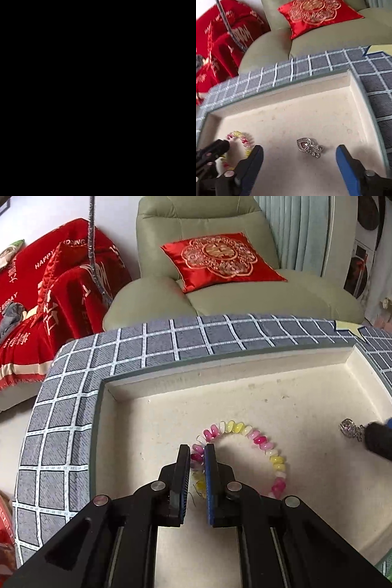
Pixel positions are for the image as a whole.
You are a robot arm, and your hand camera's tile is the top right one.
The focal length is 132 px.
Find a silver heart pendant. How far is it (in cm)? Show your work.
Position in the image: (309, 148)
Endpoints: (296, 141), (321, 152)
Span in pixels = √((321 − 296)² + (152 − 141)²) = 27 px
Real span ≈ 3.3 cm
Depth = focal length × real span / span in pixels = 132 × 3.3 / 27 = 16.1 cm
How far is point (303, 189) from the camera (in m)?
0.131
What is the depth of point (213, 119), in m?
0.246
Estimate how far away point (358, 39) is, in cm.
40.4
